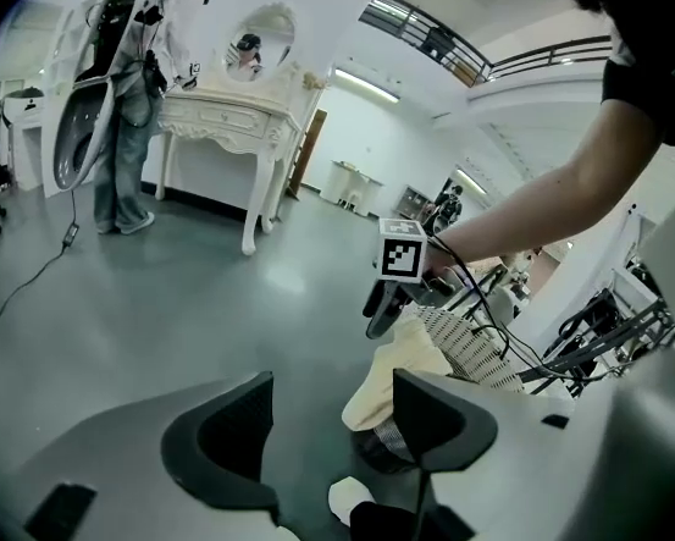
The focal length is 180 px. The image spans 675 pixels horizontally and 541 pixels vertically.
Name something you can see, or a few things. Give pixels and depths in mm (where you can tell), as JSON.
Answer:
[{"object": "cloth", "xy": [380, 382], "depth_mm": 307}, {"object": "white dressing table", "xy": [242, 119], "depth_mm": 659}, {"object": "standing person", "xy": [126, 149]}]

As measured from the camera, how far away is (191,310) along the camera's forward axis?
22.57 inches

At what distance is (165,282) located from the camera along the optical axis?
60.4cm

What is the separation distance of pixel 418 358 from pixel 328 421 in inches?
15.83

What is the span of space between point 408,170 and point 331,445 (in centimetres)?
446.2

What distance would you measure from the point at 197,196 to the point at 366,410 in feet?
5.49

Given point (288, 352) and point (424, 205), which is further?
point (424, 205)

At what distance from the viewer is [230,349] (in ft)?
1.76

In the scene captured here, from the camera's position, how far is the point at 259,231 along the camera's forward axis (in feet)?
4.29

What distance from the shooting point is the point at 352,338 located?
82.7 centimetres

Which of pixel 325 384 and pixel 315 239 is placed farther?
pixel 315 239

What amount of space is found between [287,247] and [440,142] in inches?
164.94

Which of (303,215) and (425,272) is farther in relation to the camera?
(303,215)

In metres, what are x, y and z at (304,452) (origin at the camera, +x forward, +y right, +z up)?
(0.374, -0.088, -0.502)

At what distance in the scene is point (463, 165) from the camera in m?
3.98

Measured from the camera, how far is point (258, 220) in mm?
1358

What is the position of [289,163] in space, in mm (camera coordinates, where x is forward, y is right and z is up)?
(1220, -337, 781)

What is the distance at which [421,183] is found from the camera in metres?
3.78
